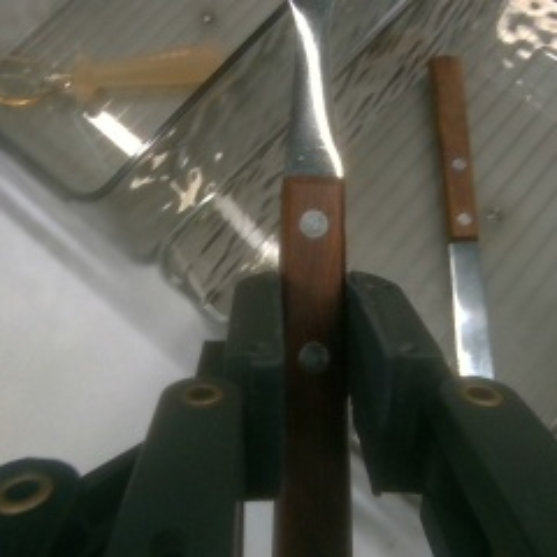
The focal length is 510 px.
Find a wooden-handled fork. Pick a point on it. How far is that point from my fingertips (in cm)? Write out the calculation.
Where the fingertips would meet: pixel (308, 308), depth ~ 11.2 cm
Wooden-handled fork: pixel (312, 268), depth ~ 8.8 cm
Ahead = object depth - fingertip depth = 8.8 - 11.2 = -2.4 cm
Right of the fingertips ~ -0.1 cm
Down from the fingertips ~ -0.8 cm
Total distance = sqrt(ahead**2 + right**2 + down**2) = sqrt((-2.4)**2 + (-0.1)**2 + (-0.8)**2) = 2.5 cm
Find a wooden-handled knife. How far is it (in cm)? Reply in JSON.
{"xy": [458, 233], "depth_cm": 22.8}
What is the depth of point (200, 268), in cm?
16.8
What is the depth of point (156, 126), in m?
0.263
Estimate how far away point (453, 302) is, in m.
0.229
